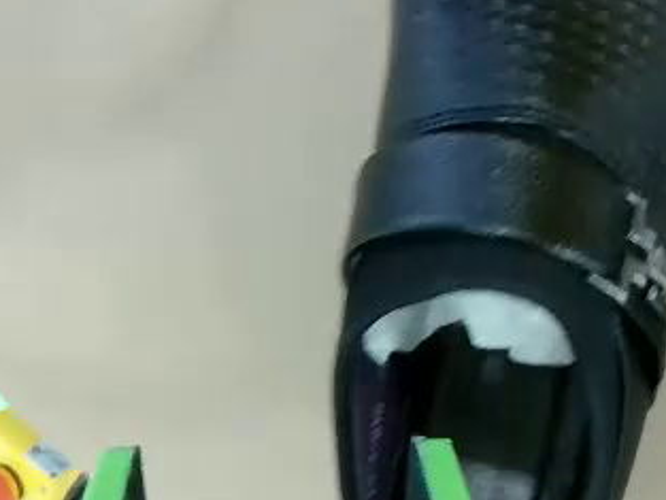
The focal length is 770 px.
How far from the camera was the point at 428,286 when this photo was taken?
0.505 feet

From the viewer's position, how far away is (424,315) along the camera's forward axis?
0.158 meters

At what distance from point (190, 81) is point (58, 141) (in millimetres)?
71

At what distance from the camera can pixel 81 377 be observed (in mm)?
327

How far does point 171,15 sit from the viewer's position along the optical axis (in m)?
0.266

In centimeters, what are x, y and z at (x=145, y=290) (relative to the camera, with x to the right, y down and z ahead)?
(-7.4, 1.6, 30.1)

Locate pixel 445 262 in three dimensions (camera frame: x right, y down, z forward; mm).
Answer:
(23, 2, 153)

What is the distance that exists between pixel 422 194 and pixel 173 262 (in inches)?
6.19

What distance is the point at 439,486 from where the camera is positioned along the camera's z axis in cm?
12.1

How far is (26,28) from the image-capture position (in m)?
0.294

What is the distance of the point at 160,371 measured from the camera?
30.7 centimetres

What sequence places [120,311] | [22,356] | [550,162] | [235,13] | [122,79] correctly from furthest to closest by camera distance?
[22,356] → [120,311] → [122,79] → [235,13] → [550,162]

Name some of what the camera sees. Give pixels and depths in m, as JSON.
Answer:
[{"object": "white paper", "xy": [469, 324], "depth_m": 0.158}]

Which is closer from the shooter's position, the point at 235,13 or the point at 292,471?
the point at 235,13

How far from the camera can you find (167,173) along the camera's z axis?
28.3 cm

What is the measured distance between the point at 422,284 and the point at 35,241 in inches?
8.71

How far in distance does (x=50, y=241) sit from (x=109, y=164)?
5.0 centimetres

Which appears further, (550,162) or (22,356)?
(22,356)
